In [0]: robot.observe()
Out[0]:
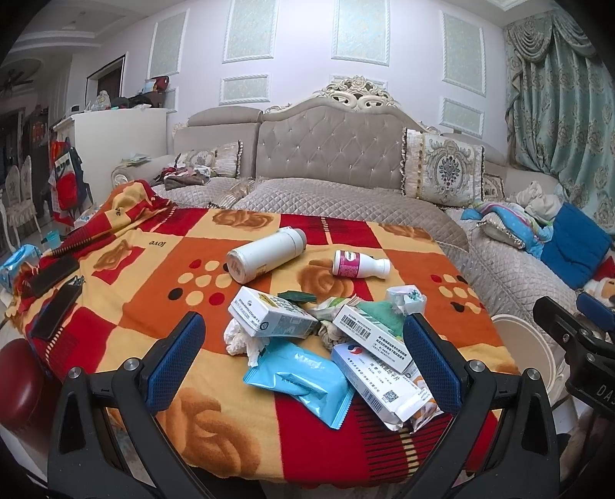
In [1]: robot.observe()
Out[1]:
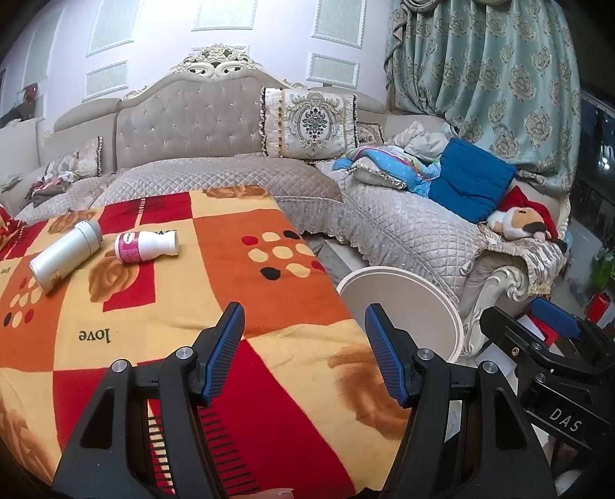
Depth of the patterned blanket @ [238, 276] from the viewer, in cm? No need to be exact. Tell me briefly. 33 cm, roughly.
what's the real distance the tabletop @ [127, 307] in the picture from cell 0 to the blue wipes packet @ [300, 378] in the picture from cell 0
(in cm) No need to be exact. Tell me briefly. Around 32 cm, point to point.
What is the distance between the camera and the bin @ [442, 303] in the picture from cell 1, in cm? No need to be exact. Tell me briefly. 43 cm, roughly.
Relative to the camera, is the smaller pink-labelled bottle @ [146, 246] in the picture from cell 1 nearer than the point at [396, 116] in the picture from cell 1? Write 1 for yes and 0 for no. 1
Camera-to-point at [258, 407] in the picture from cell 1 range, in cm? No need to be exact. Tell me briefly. I'd say 18 cm.
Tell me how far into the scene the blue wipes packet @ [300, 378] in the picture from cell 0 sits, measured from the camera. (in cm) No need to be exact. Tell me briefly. Roughly 23 cm.
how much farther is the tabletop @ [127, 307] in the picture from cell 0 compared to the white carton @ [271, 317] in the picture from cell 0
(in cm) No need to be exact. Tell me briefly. 9 cm behind.
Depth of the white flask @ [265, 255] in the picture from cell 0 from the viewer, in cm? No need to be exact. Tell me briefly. Around 42 cm.
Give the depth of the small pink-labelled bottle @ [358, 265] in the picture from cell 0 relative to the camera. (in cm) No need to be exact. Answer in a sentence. The small pink-labelled bottle @ [358, 265] in the picture from cell 0 sits about 43 cm away.
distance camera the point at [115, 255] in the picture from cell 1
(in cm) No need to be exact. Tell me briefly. 33 cm or so.
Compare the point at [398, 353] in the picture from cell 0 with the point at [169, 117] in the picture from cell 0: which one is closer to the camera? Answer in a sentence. The point at [398, 353] in the picture from cell 0 is nearer.
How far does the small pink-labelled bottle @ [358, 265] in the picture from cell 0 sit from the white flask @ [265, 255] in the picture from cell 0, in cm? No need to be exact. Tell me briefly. Around 17 cm.
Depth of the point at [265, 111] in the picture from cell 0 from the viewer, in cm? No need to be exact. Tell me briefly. Depth: 174 cm.
